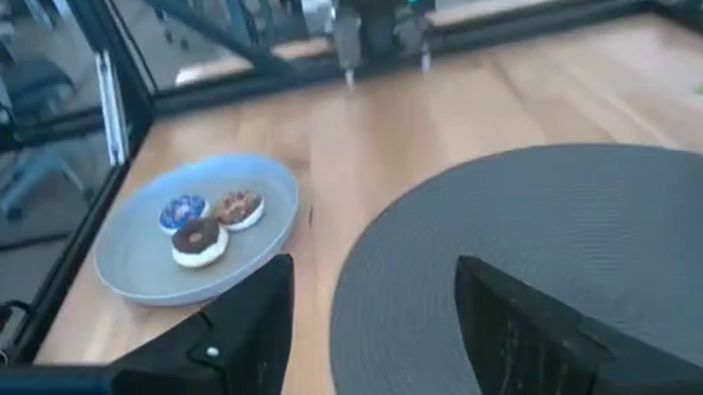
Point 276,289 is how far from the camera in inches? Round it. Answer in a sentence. From where the picture was taken, point 276,289 is about 3 inches away.
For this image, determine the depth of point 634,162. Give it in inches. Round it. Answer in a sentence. The camera sees point 634,162 at a depth of 16 inches.
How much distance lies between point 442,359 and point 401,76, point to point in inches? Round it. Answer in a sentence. The real-world distance between point 442,359 and point 401,76 is approximately 17 inches.
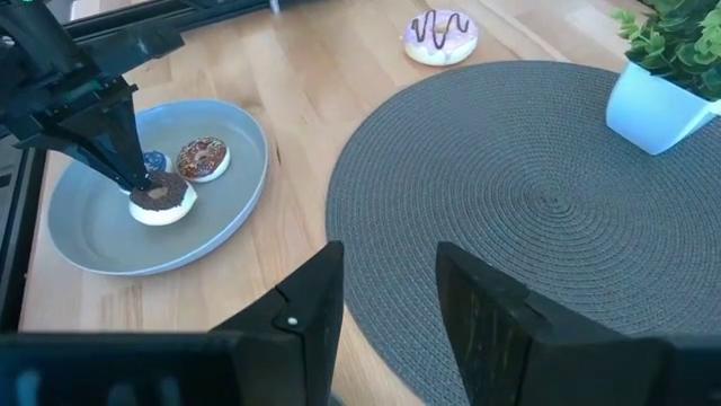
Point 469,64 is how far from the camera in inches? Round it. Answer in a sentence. From where the picture was taken, point 469,64 is about 16 inches away.
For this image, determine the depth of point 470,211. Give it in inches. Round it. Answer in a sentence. The camera sees point 470,211 at a depth of 12 inches.
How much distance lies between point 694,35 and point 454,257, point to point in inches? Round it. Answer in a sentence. The real-world distance between point 694,35 and point 454,257 is approximately 11 inches.
